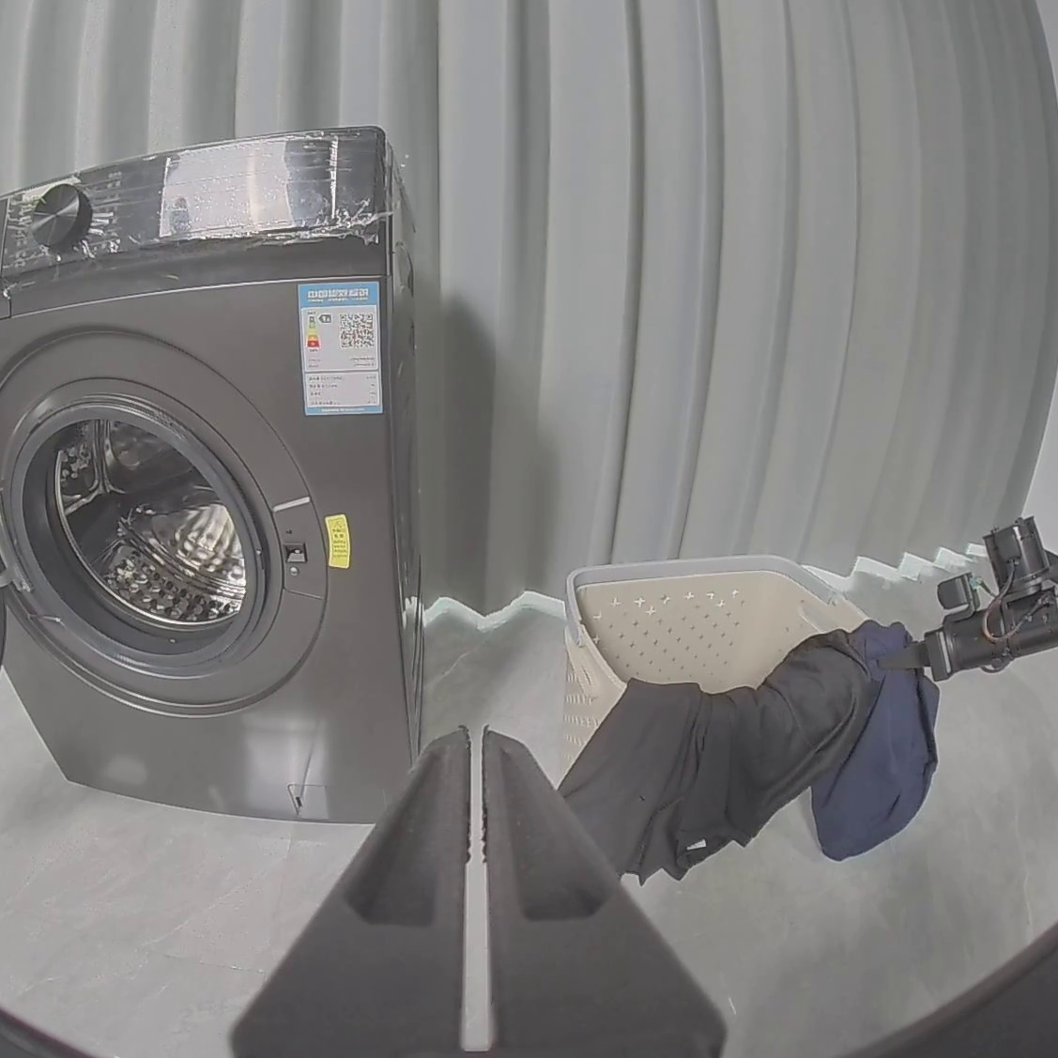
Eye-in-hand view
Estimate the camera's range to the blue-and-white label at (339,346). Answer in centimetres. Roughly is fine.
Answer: 39 cm
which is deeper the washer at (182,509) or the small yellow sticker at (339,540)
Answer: the washer
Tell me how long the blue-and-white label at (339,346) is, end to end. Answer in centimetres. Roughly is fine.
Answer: 11 cm
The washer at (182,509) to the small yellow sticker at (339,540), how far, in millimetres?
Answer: 480 mm
